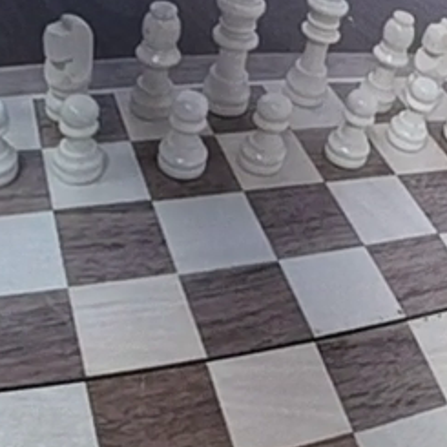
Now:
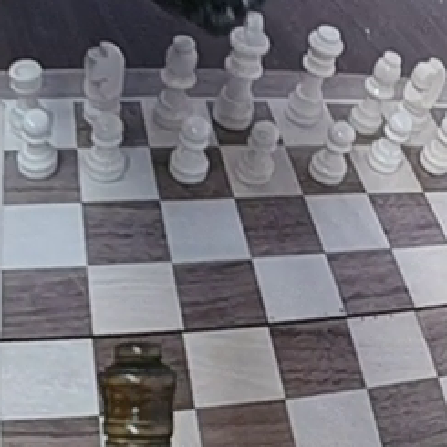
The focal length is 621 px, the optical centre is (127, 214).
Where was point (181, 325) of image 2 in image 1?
[202, 353]
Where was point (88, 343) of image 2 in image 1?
[80, 389]
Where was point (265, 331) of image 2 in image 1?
[312, 348]
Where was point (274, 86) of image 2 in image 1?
[267, 69]
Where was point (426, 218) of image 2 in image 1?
out of view
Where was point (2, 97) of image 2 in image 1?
out of view
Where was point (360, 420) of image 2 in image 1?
out of view
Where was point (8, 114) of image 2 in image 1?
out of view
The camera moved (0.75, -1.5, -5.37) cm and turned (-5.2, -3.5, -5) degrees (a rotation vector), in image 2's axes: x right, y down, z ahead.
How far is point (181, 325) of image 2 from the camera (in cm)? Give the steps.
Match in image 1: (202, 353)
Lens distortion: small
With the camera's turn undone = (202, 353) rotated by (5.2, 3.5, 5) degrees = (229, 303)
Parallax in x = 229 - 181 = 48 px
Pixels from centre = 229 - 127 = 102 px
Depth = (focal length × move right - pixels from centre × move ahead) / parallax = (621 × 0.75 - 102 × (-5.37)) / 48 = (465.75 - (-547.74)) / 48 = 1013.49 / 48 = 21.1 cm
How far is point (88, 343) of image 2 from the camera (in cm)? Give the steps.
Match in image 1: (80, 389)
Lens distortion: too large to triangulate
Depth by eye ≈ 20.1 cm
